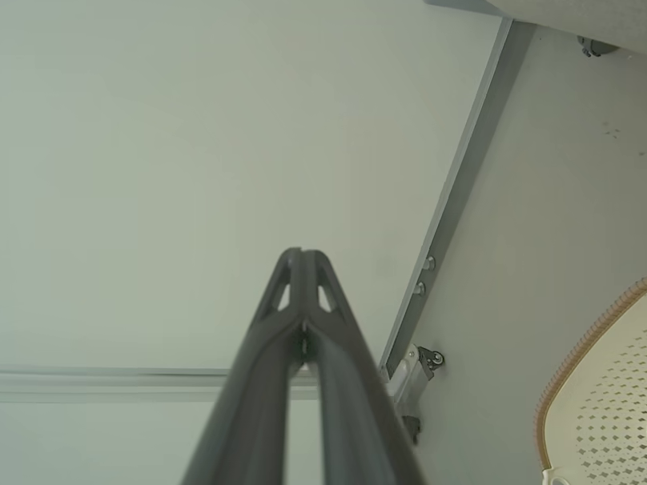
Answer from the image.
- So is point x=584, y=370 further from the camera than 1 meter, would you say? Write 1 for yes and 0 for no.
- 0
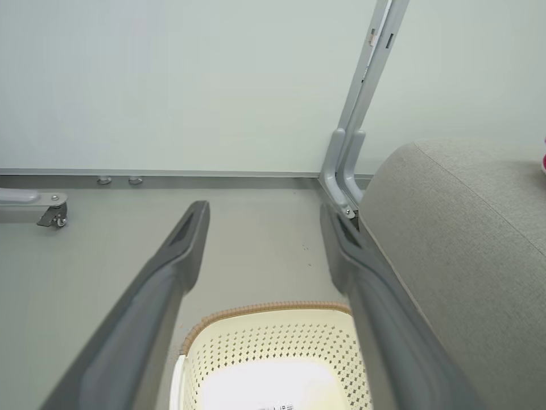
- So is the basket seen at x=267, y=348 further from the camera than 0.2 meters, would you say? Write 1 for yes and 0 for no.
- 1
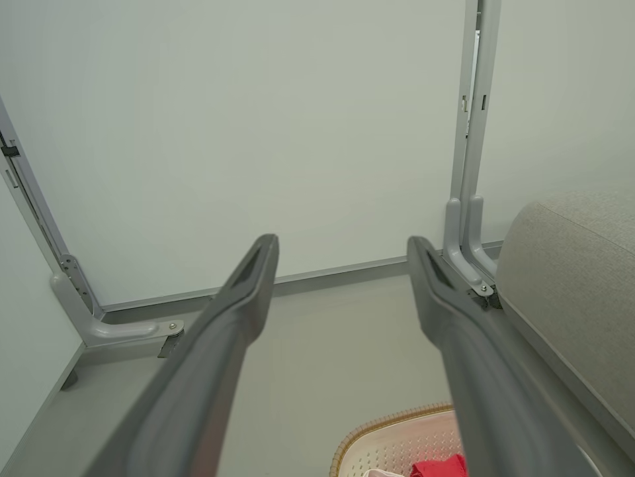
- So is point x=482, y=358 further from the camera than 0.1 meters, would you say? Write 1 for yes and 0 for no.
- 0
